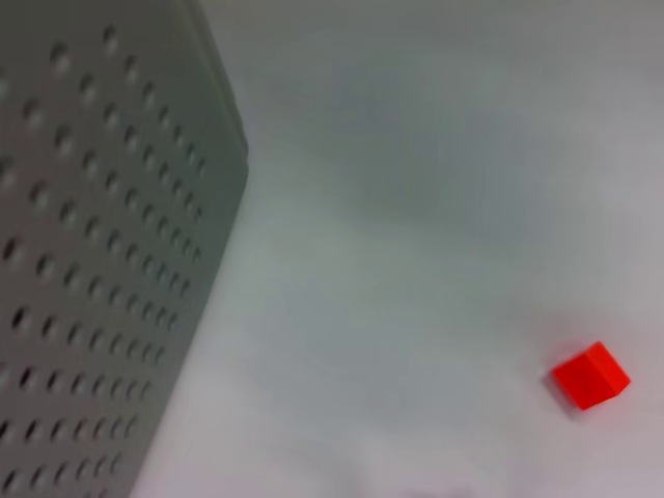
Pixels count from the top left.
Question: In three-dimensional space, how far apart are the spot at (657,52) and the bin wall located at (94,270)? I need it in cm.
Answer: 20.7 cm

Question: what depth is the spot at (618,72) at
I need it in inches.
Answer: 9.0 in

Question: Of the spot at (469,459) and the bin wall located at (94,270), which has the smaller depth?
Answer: the bin wall located at (94,270)

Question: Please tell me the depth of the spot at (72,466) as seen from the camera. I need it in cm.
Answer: 14.7 cm

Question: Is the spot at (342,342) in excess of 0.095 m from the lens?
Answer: yes

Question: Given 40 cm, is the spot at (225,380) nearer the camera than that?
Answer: yes

